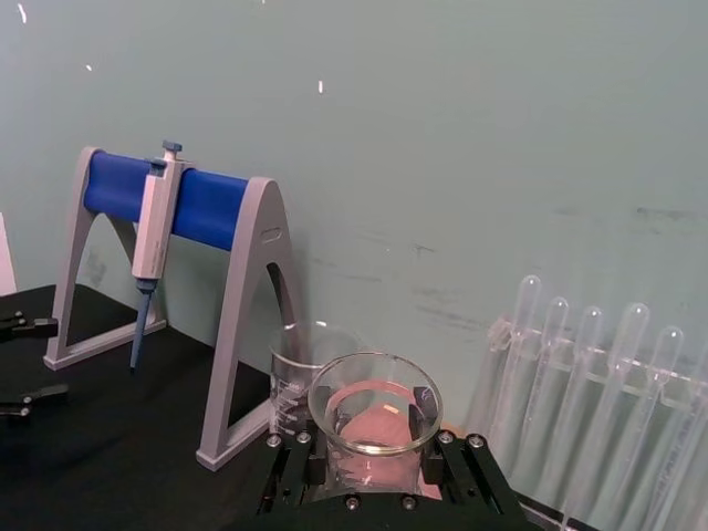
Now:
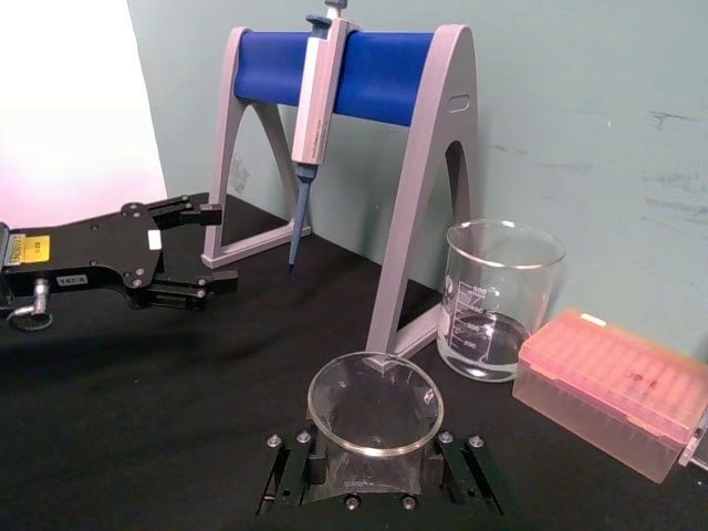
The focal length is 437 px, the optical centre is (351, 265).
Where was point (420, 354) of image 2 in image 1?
[254, 443]
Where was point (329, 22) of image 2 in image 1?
[164, 164]
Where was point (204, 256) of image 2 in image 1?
[46, 358]
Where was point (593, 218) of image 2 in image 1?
[386, 319]
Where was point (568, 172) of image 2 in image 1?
[366, 283]
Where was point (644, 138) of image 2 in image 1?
[410, 262]
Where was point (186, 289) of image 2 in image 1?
[9, 408]
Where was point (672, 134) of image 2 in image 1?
[426, 260]
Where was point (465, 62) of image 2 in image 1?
[272, 205]
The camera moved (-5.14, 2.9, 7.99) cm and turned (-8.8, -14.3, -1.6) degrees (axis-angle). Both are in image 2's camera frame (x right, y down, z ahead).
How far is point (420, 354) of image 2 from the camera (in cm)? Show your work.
In image 1: (254, 443)
Lens distortion: small
Without the rotation = (254, 443) rotated by (8.8, 14.3, 1.6) degrees = (363, 364)
Disparity in x = 363 − 420 = -57 px
Pixels from centre = 363 − 351 = 12 px
Depth = (focal length × move right − pixels from centre × move ahead) / disparity = (437 × (-5.14) − 12 × 7.99) / (-57) = (-2246.18 − 95.88) / (-57) = -2342.06 / (-57) = 41.1 cm
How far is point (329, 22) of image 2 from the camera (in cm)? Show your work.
In image 1: (164, 164)
Lens distortion: small
Without the rotation = (164, 164) rotated by (8.8, 14.3, 1.6) degrees = (281, 96)
Disparity in y = 96 − 22 = 74 px
Pixels from centre = 96 − 265 = -169 px
Depth = (focal length × move down − pixels from centre × move ahead) / disparity = (437 × 2.9 − (-169) × 7.99) / 74 = (1267.3 − (-1350.31)) / 74 = 2617.61 / 74 = 35.4 cm
